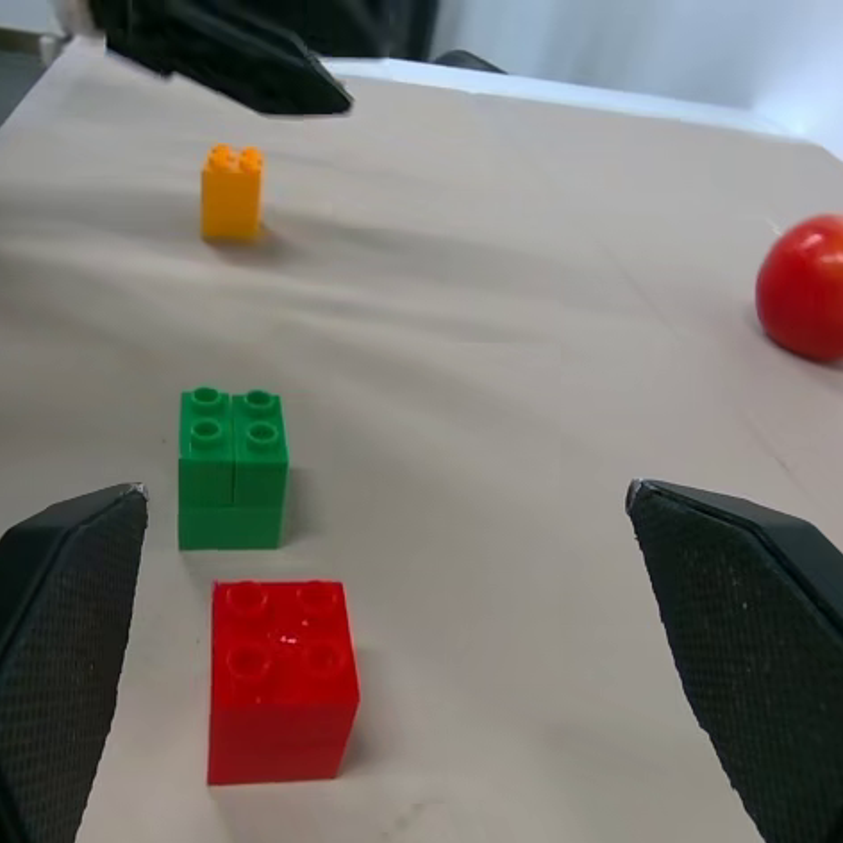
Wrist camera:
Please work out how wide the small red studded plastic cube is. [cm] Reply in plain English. 3.1 cm, roughly.
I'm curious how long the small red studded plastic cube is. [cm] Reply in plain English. I'd guess 4.6 cm.
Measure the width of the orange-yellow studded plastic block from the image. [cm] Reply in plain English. Around 2.9 cm, I'd say.
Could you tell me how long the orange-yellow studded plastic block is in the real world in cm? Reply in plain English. Around 4.5 cm, longest side.
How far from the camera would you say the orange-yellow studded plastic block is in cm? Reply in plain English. The orange-yellow studded plastic block sits about 35.2 cm away.
